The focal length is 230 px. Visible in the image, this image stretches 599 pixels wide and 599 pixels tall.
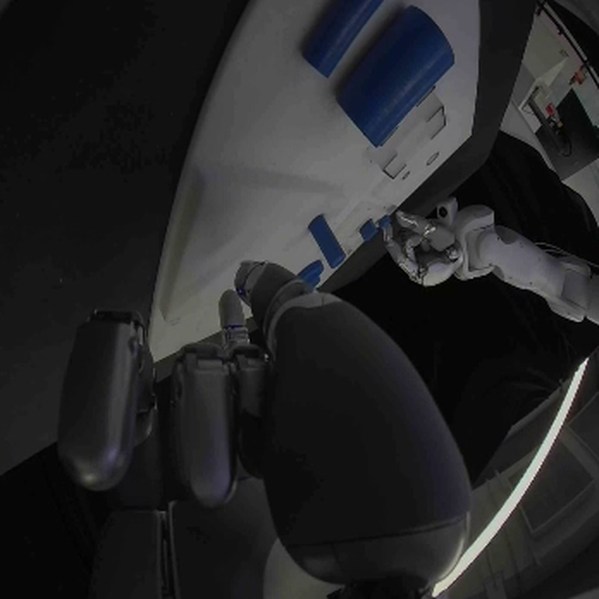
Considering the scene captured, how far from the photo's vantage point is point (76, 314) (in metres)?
0.105

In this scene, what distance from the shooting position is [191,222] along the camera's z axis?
10.6 centimetres

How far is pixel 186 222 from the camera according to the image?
10.8cm

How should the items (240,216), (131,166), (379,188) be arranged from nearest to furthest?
(131,166), (240,216), (379,188)

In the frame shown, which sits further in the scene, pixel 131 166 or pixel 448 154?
pixel 448 154

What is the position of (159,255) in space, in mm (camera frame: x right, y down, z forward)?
(-88, -24, 132)

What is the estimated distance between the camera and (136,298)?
14.4 centimetres

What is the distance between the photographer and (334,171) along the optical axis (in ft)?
0.597

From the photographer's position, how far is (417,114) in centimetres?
14.3

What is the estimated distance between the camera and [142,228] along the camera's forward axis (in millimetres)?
108

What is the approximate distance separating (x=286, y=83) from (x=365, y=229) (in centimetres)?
25.6

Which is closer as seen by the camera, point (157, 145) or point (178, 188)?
point (157, 145)

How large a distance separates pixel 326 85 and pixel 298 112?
0.019 m

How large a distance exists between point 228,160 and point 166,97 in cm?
4.2

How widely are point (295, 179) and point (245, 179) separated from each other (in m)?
0.049

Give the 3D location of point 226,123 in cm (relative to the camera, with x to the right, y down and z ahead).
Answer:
(-3.1, -6.4, 9.1)

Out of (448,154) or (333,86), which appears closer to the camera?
(333,86)

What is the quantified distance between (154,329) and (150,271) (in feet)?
0.222

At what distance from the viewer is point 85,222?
0.256ft

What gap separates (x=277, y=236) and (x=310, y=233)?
0.171ft

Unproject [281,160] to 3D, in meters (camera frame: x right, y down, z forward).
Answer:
(-0.010, -0.068, 0.135)

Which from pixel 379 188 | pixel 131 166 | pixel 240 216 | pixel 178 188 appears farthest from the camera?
pixel 379 188

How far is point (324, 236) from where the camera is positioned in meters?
0.197
